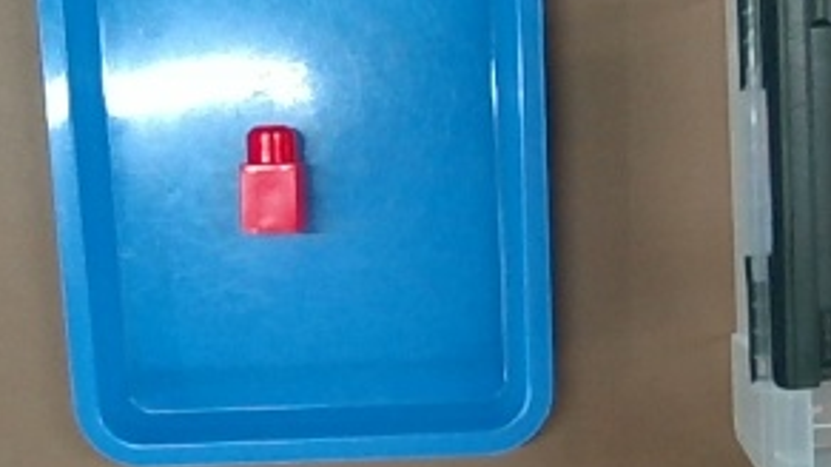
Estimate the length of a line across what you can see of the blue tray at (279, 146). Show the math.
Real size ≈ 26.3 cm
Endpoints: (54, 157), (545, 135)
Size in the image = √((545 − 54)² + (157 − 135)²) = 491 px
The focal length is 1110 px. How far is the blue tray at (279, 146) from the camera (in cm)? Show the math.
Distance = focal length × real size / size in the image = 1110 × 26.3 / 491 = 59.5 cm
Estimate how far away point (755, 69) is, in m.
0.45
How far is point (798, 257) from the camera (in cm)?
44.9
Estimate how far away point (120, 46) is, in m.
0.60
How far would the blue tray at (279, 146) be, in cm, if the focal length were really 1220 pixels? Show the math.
Distance = focal length × real size / size in the image = 1220 × 26.3 / 491 = 65.3 cm
